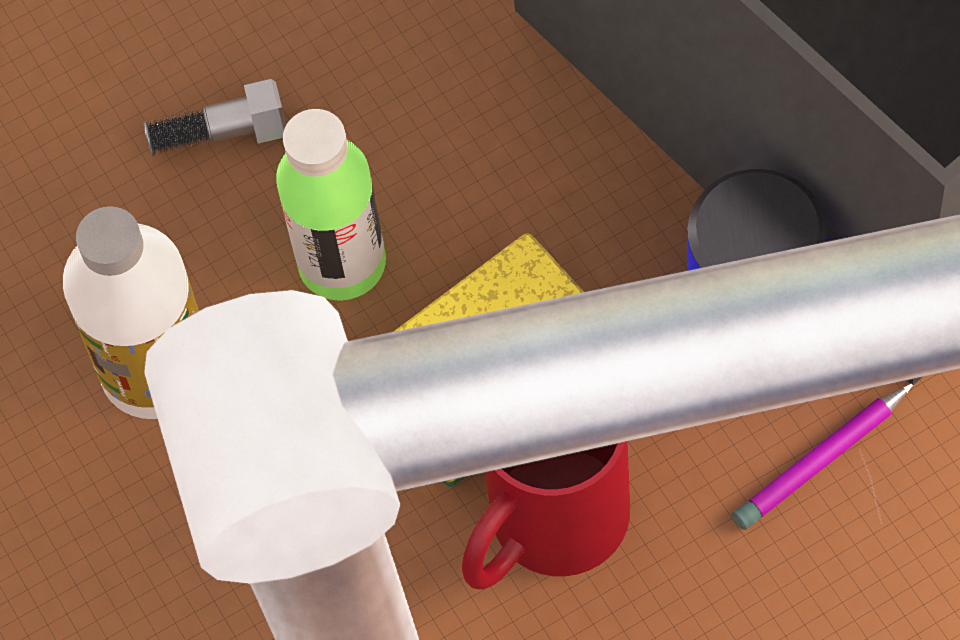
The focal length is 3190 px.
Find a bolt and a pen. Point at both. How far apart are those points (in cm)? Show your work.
Bolt: pixel (223, 120), depth ~ 166.5 cm
Pen: pixel (817, 459), depth ~ 158.1 cm
Gap in the image plane ~ 34.7 cm
Depth gap = 166.5 - 158.1 = 8.4 cm
Straight-line distance = sqrt(gap in the image plane**2 + depth gap**2) = sqrt(34.7**2 + 8.4**2) = 35.7 cm
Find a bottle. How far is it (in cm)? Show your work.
Location: (329, 207)
Edges: (284, 214), (373, 195)
Apparent size = sqrt((373 - 284)**2 + (214 - 195)**2) = 91 px
True size ~ 4.5 cm
Depth = focal length * true size / apparent size = 3190 * 4.5 / 91 = 157.7 cm
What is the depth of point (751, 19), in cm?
145.6
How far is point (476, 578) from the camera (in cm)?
151.1
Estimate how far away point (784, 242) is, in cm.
150.8
